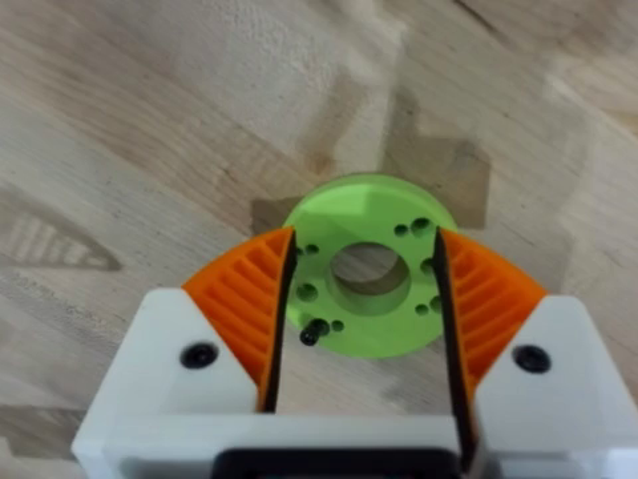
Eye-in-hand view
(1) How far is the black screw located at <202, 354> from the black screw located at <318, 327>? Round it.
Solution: Best guess: 14 centimetres.
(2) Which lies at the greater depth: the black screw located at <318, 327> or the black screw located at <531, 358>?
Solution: The black screw located at <318, 327>, by depth.
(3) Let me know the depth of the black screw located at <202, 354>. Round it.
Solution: Approximately 10 centimetres.
